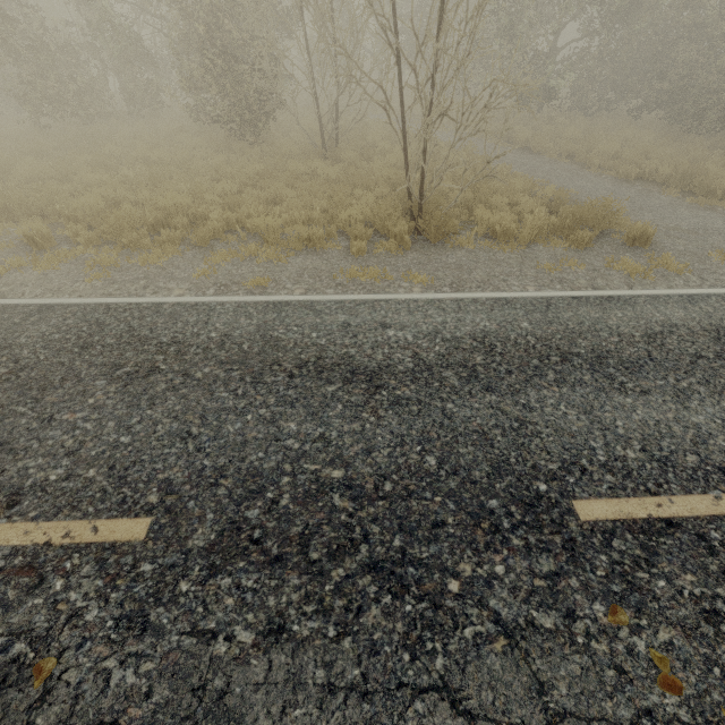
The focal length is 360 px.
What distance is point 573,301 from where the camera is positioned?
18.6 feet

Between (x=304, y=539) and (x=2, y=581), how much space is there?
2131 mm

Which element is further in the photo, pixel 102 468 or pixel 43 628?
pixel 102 468

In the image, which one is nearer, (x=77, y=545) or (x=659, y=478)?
(x=77, y=545)

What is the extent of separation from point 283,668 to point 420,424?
2.21 m

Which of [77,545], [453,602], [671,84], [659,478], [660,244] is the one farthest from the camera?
[671,84]

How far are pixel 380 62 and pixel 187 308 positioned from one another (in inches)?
429

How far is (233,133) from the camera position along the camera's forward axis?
510 inches

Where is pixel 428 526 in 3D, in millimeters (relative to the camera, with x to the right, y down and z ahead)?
(533, 1316, 2914)

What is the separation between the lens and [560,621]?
2.46 metres

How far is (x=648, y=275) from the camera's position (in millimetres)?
6484

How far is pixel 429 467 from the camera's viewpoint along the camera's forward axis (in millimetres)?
3322

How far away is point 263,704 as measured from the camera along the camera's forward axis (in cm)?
213

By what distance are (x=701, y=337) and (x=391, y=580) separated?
534cm

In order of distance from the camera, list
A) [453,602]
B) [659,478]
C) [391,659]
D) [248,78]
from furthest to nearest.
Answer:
1. [248,78]
2. [659,478]
3. [453,602]
4. [391,659]

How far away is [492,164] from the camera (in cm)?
1333

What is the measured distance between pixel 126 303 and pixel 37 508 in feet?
11.2

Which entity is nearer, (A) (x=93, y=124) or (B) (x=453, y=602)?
(B) (x=453, y=602)

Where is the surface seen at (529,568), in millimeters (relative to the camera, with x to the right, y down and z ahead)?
(1242, 1529, 2695)

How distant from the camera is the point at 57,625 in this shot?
2398mm

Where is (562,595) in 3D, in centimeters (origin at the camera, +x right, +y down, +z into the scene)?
(142, 165, 257)

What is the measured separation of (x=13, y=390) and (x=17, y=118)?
64.6 feet

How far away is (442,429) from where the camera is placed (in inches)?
144
